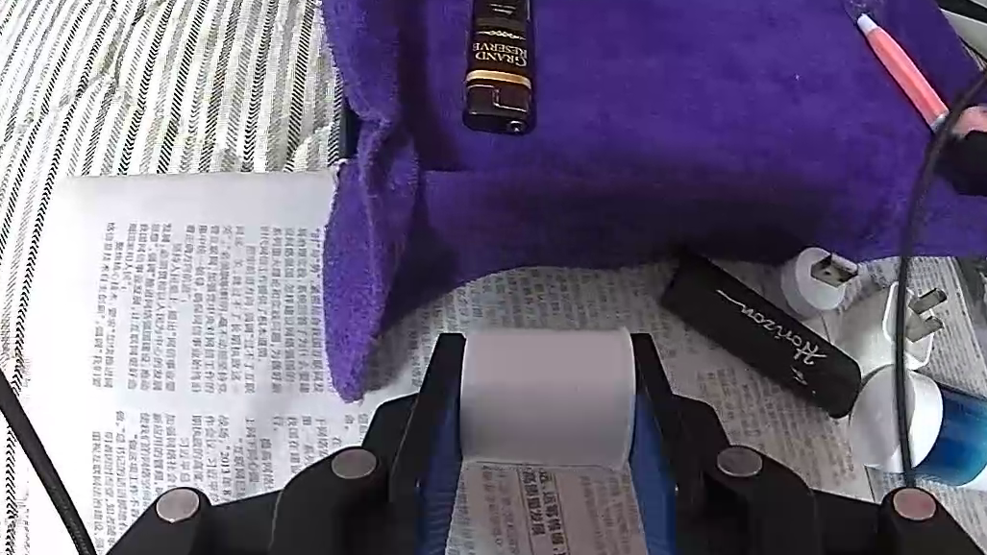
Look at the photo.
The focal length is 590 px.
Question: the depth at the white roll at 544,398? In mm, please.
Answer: 100 mm, roughly.

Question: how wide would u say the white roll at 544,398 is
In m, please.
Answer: Roughly 0.031 m.

